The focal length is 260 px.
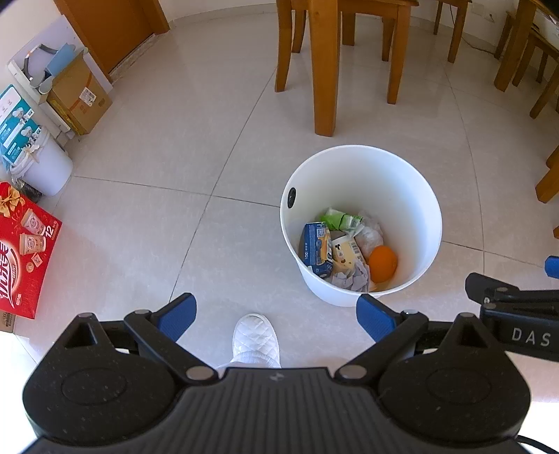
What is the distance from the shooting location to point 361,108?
77.2 centimetres

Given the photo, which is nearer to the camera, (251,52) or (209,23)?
(251,52)

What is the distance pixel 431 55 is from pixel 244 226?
1268 millimetres

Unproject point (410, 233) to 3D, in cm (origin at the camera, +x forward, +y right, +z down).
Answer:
(42.0, 24.1, -0.9)

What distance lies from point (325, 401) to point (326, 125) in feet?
2.49

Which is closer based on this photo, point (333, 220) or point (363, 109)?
point (333, 220)

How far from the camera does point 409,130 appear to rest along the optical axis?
0.71 meters

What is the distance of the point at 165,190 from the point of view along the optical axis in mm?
747

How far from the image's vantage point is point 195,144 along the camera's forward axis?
0.81 metres

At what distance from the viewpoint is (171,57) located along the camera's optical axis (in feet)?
3.76

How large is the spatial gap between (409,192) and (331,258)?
0.19 m

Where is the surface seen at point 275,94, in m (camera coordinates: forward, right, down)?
(0.850, 0.000, -0.524)

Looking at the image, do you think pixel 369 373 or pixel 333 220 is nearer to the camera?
pixel 369 373

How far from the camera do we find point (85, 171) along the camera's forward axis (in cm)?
87.2

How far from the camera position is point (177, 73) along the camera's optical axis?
1043mm

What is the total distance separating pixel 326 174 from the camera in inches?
17.37

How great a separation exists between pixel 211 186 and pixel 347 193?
401mm

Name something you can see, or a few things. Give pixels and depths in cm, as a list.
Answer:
- blue carton (316,248): 49.6 cm
- white round bin (412,175): 36.5 cm
- green wrapper (337,219): 51.2 cm
- orange (383,263): 47.2 cm
- wooden table leg (327,70): 53.2 cm
